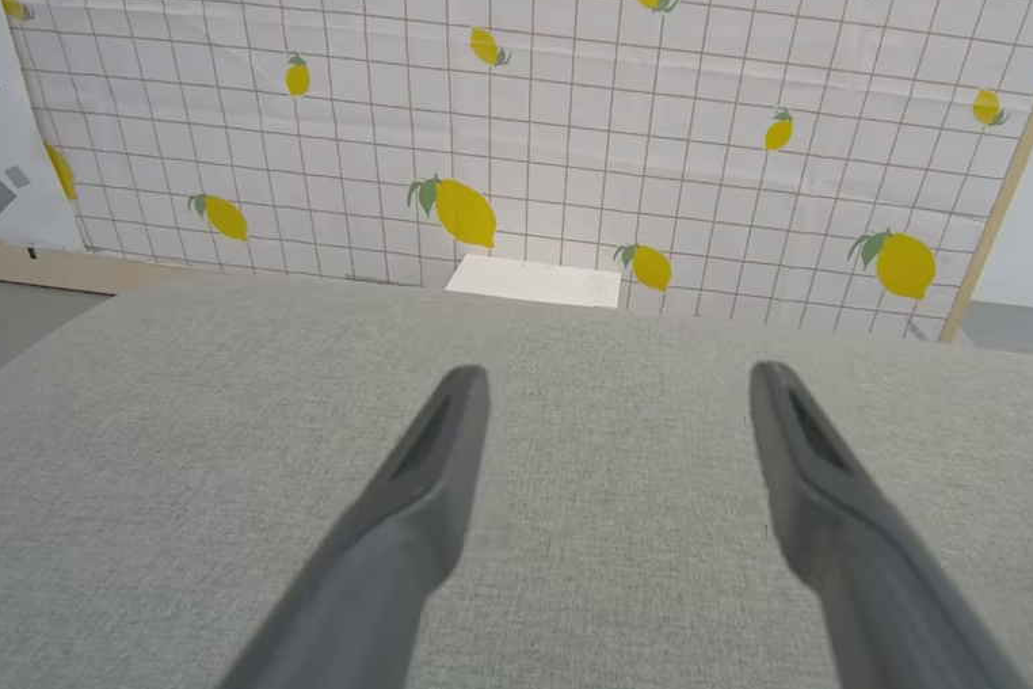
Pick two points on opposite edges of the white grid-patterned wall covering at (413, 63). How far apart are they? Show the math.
True size ≈ 119.4 cm
Endpoints: (17, 23), (1024, 125)
Size in pixels = √((1024 − 17)² + (125 − 23)²) = 1012 px
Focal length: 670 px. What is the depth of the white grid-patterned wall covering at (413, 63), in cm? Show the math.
Depth = focal length × true size / size in pixels = 670 × 119.4 / 1012 = 79.0 cm
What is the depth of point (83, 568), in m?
0.218
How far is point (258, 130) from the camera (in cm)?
83.2
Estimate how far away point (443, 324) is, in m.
0.362
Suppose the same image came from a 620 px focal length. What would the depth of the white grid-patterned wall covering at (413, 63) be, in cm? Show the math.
Depth = focal length × true size / size in pixels = 620 × 119.4 / 1012 = 73.2 cm
